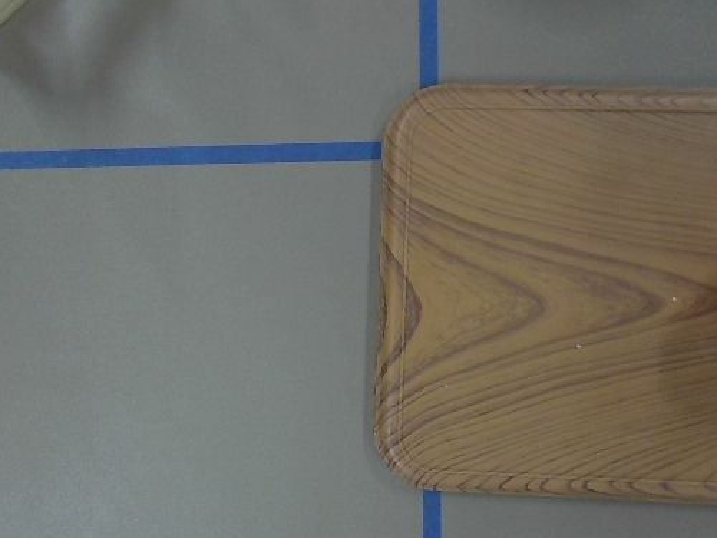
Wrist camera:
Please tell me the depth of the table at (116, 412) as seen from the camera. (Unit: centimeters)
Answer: That's 37 centimeters.
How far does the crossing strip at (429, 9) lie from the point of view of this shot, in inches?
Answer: Depth: 14 inches.
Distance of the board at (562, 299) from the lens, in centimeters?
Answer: Looks like 35 centimeters.
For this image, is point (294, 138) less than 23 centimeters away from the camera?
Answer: No
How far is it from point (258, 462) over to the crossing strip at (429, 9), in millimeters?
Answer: My estimate is 264 millimeters.
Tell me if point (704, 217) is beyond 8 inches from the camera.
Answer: Yes
